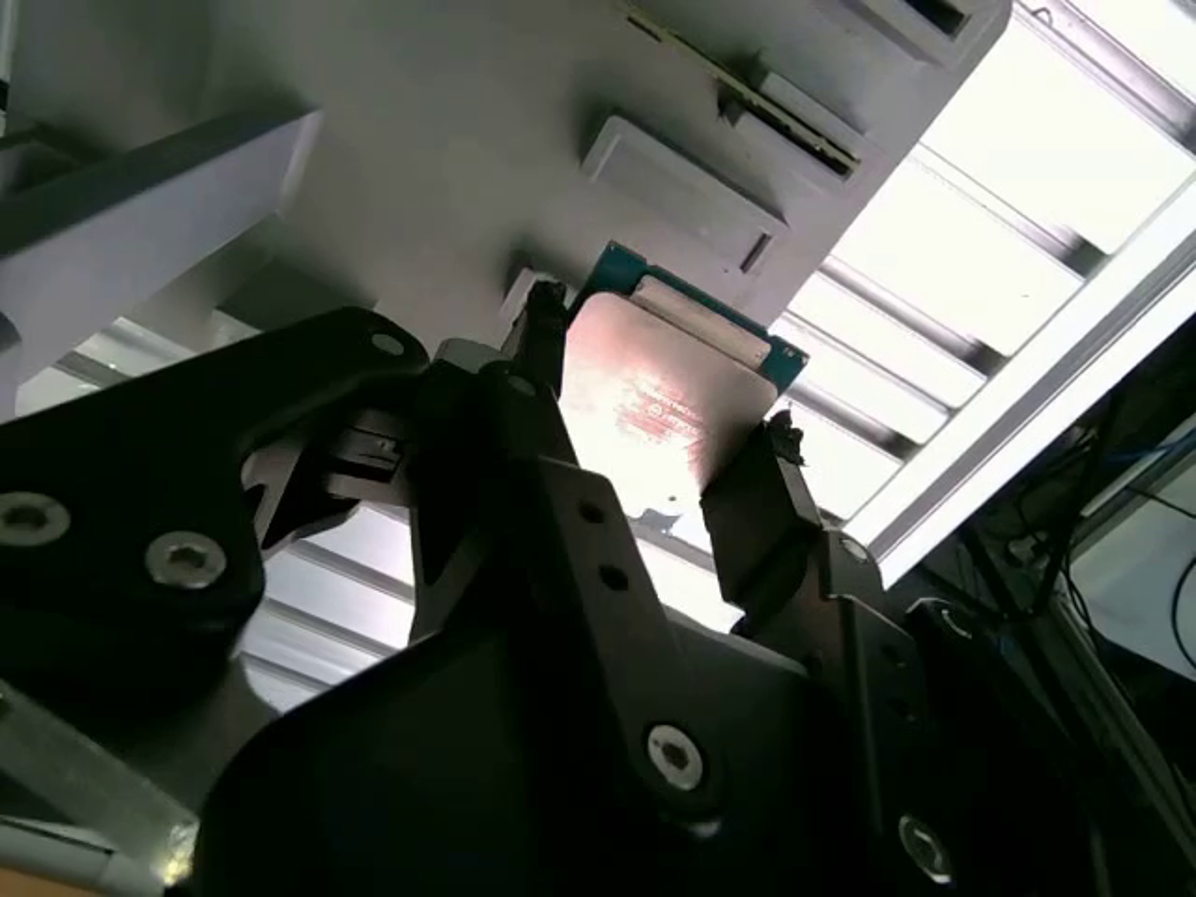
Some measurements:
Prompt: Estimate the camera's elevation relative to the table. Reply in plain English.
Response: The camera is 0.214 m above the table.

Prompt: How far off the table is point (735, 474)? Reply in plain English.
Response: Measured up from the table, point (735, 474) is at 0.096 m.

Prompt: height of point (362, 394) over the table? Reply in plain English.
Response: Relative to the table, the height of point (362, 394) is 0.130 m.

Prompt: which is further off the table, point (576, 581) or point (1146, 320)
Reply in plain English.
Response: The one that's higher is point (576, 581).

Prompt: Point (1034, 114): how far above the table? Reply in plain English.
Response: Relative to the table, the height of point (1034, 114) is 0.000 m.

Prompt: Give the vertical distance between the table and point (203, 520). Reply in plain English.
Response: Point (203, 520) is 0.163 m above the table.

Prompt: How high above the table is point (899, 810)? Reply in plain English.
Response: Measured up from the table, point (899, 810) is at 0.178 m.

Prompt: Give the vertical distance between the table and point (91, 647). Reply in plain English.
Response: Measured up from the table, point (91, 647) is at 0.177 m.

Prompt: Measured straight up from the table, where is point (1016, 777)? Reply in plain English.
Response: Relative to the table, the height of point (1016, 777) is 0.166 m.

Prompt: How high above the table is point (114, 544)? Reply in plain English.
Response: Measured up from the table, point (114, 544) is at 0.169 m.

